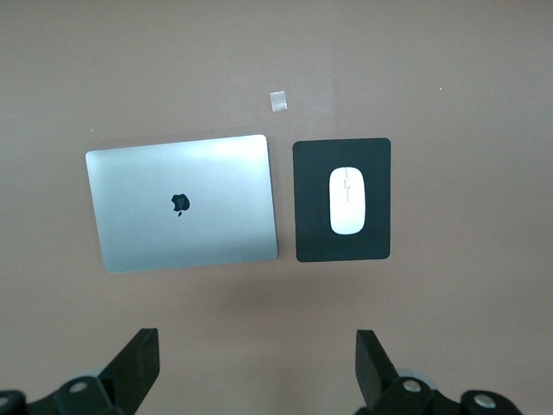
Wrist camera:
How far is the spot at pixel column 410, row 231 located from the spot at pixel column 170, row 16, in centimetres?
52.9
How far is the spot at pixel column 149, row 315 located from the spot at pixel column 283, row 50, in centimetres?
51.0
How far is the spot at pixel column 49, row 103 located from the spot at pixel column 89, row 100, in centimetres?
6.7
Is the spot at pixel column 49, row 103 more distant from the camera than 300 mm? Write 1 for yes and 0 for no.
1
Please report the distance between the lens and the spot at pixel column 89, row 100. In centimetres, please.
54.8
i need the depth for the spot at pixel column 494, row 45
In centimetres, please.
53.0
